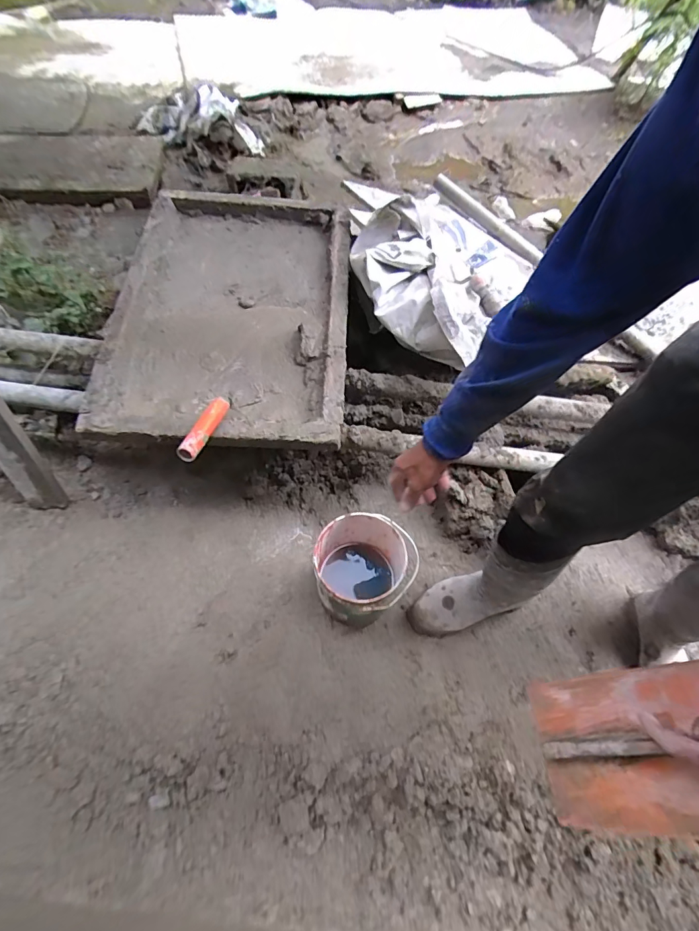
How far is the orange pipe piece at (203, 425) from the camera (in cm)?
77.0
